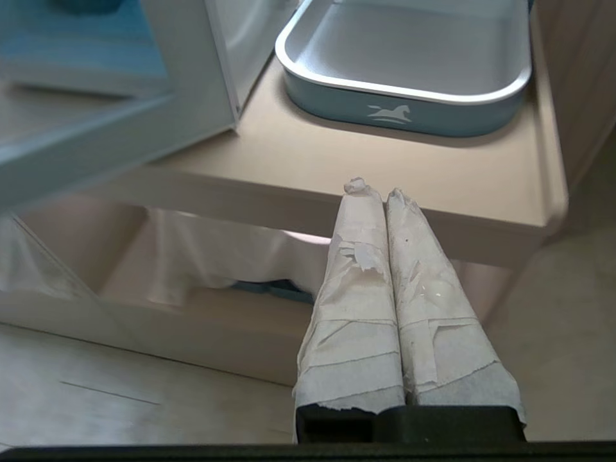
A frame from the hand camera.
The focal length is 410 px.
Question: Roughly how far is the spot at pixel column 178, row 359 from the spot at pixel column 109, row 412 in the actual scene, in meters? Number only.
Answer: 0.24

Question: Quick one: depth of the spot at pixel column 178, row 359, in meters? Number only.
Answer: 1.27

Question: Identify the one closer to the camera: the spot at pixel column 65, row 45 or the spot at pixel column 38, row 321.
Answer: spot at pixel column 65, row 45

